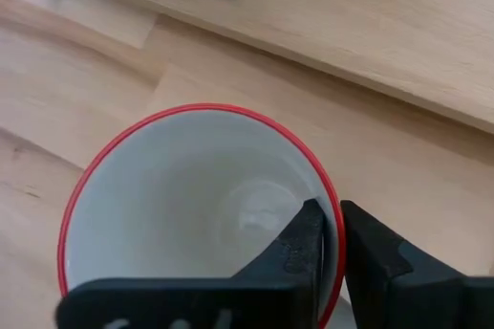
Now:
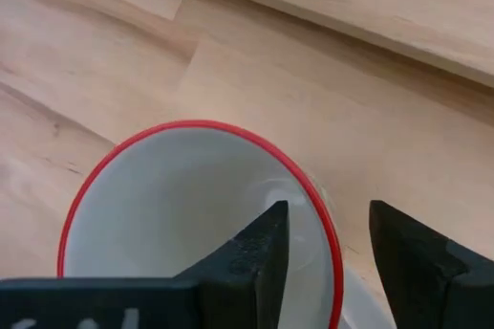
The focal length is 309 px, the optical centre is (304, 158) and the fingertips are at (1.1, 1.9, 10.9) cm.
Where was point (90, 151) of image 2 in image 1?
[52, 174]
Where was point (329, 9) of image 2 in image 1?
[282, 40]
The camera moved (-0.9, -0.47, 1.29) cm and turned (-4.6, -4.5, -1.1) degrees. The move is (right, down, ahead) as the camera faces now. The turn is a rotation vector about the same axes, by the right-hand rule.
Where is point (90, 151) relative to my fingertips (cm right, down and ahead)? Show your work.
Match in image 1: (52, 174)
Lens distortion: small
Without the rotation = (52, 174) rotated by (4.6, 4.5, 1.1) degrees = (90, 145)
Disparity in y = 145 − 151 = -6 px, too small to triangulate
Depth by eye ≈ 21.9 cm
Right of the camera ≈ -15.4 cm
Down from the camera ≈ -0.5 cm
From the fingertips = (right, down, depth) − fingertips = (-15.4, -0.5, 21.9) − (1.1, 1.9, 10.9) = (-16.5, -2.4, 11.0) cm
If I closed now, would that point be between the fingertips? no
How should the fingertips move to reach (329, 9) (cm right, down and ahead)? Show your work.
Match in image 1: (282, 40)
Lens distortion: small
Without the rotation = (282, 40) rotated by (4.6, 4.5, 1.1) degrees = (309, 11)
Disparity in x = 309 − 329 = -20 px
Pixels from centre = 309 − 304 = 5 px
Depth = (focal length × move right − pixels from centre × move ahead) ÷ disparity = (309 × (-0.9) − 5 × 1.29) ÷ (-20) = (-278.1 − 6.45) ÷ (-20) = -284.55 ÷ (-20) = 14.2 cm
Right of the camera = (x − centre x) × depth ÷ focal length = (329 − 304) × 14.2 ÷ 309 = 1.1 cm
Down from the camera = (y − centre y) × depth ÷ focal length = (9 − 158) × 14.2 ÷ 309 = -6.8 cm
From the fingertips = (right, down, depth) − fingertips = (1.1, -6.8, 14.2) − (1.1, 1.9, 10.9) = (0.0, -8.7, 3.3) cm
If I closed now, would that point be between the fingertips? no
